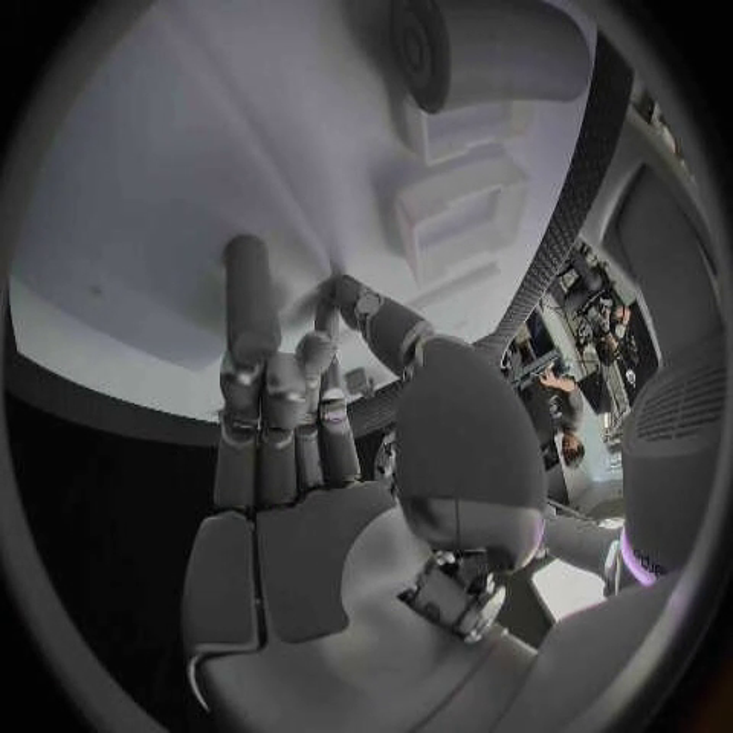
Input: Hey, which is nearer the camera, the point at (324, 158) or the point at (222, 304)? Answer in a sentence.
Output: The point at (324, 158) sits closer.
Input: Hey, which is nearer the camera, the point at (413, 156) or the point at (471, 242)? Answer in a sentence.
Output: The point at (413, 156) sits closer.
Input: Hey, which is nearer the camera, the point at (503, 344) or the point at (512, 202)? Answer in a sentence.
Output: The point at (512, 202) sits closer.
